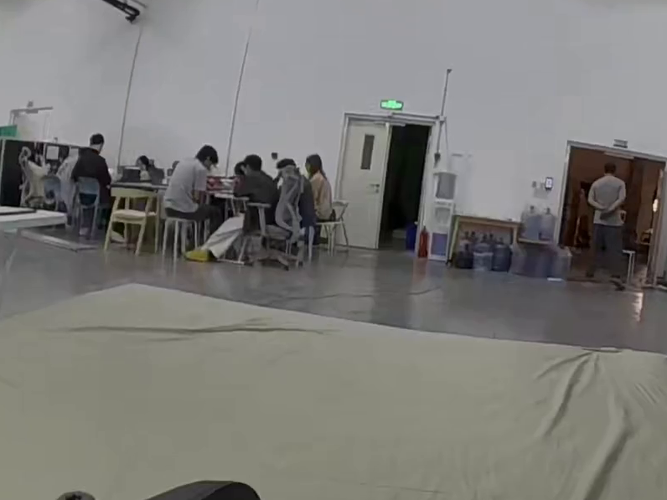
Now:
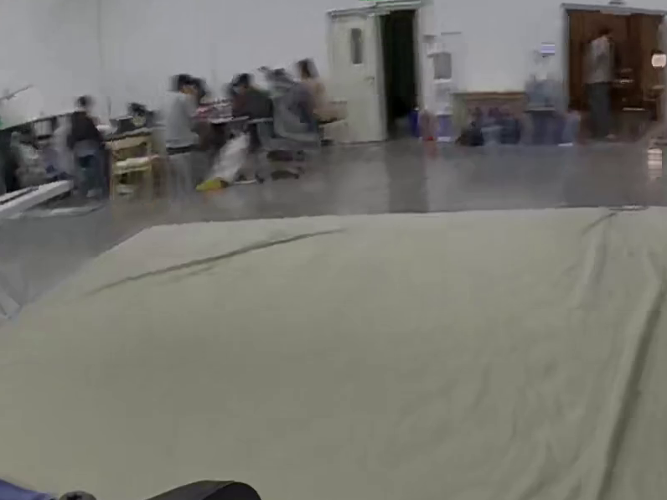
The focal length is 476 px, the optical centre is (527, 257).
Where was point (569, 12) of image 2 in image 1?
[574, 149]
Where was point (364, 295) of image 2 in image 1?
[329, 397]
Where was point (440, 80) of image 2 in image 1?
[441, 199]
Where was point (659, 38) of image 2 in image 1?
[659, 184]
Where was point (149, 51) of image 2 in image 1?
[173, 109]
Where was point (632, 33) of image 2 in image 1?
[634, 177]
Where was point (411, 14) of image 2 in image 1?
[425, 130]
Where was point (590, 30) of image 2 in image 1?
[593, 169]
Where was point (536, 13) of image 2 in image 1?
[544, 147]
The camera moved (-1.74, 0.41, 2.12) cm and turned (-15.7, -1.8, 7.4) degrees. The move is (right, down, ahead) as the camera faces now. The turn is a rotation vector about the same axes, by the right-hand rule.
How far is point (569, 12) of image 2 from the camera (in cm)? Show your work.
Match in image 1: (574, 149)
Lens distortion: too large to triangulate
Depth: about 663.0 cm
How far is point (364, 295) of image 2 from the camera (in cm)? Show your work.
Match in image 1: (329, 397)
Lens distortion: too large to triangulate
Depth: about 90.4 cm
